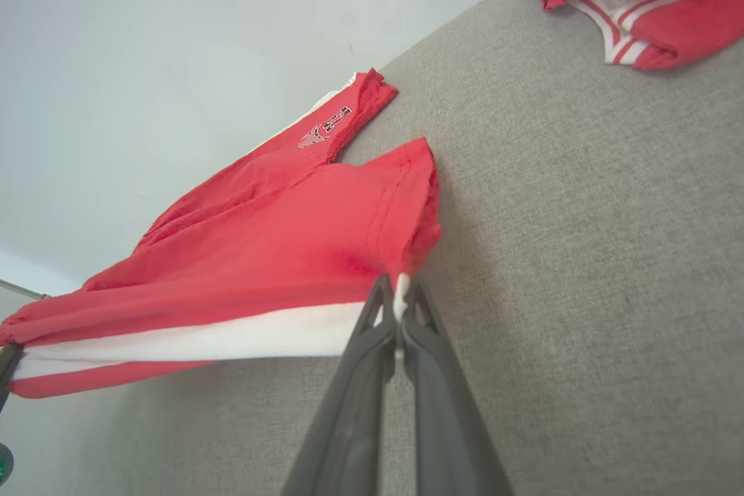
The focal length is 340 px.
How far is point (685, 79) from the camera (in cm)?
15.2
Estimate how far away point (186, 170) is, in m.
0.68
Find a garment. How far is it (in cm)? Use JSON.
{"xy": [253, 266], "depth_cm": 20.7}
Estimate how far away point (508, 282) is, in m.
0.15
